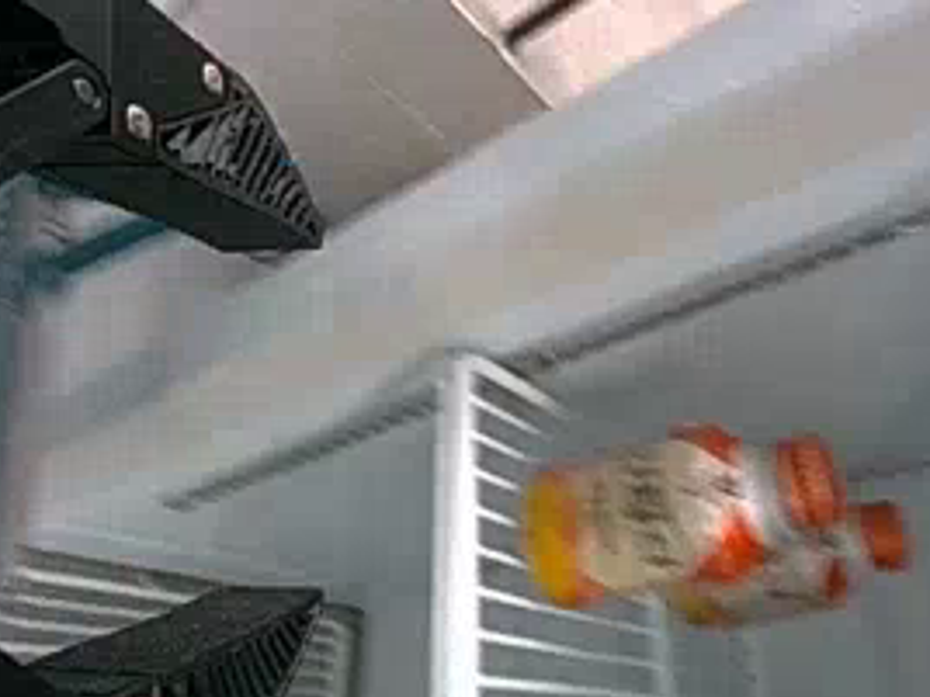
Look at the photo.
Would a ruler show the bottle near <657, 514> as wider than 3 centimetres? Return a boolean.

true

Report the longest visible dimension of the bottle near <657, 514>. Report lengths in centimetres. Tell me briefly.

12.9 centimetres or so.

